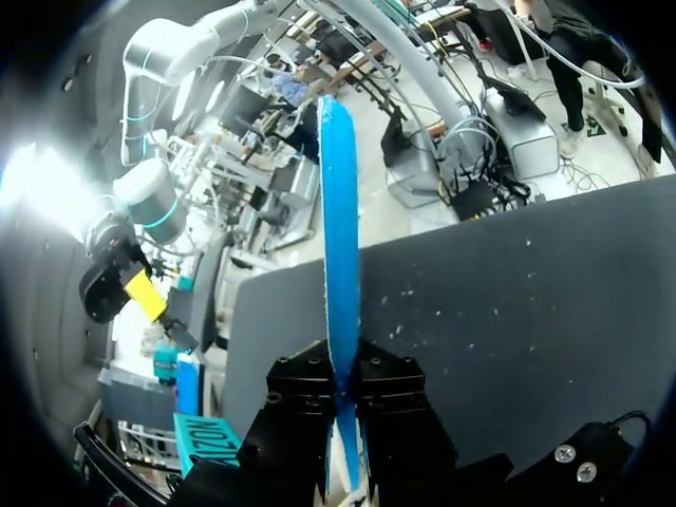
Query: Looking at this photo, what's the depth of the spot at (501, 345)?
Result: About 134 mm from the camera.
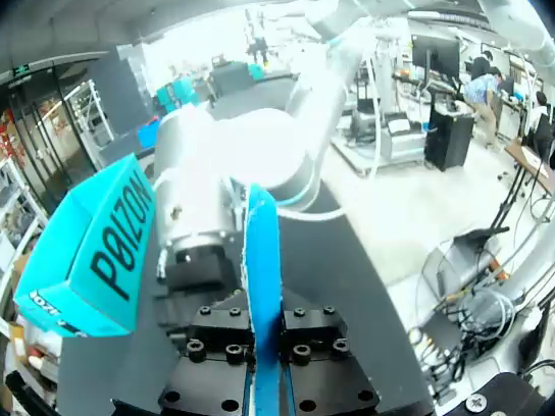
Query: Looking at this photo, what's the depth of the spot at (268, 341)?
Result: About 86 mm from the camera.
